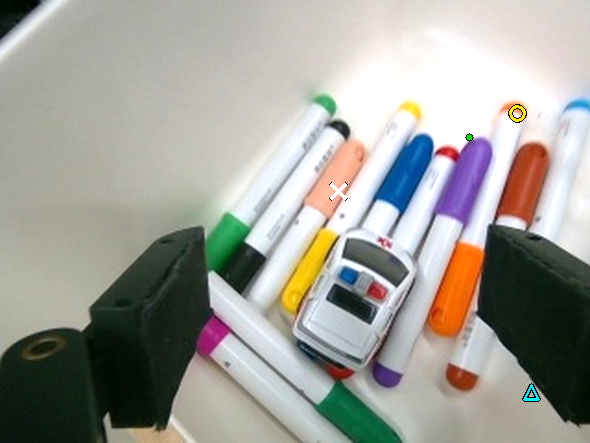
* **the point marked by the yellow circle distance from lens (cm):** 22.1
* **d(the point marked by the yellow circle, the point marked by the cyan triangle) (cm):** 14.9
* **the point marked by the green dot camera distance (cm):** 23.1
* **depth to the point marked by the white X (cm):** 21.8
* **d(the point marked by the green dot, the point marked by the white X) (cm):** 8.6
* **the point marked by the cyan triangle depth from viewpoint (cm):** 19.3
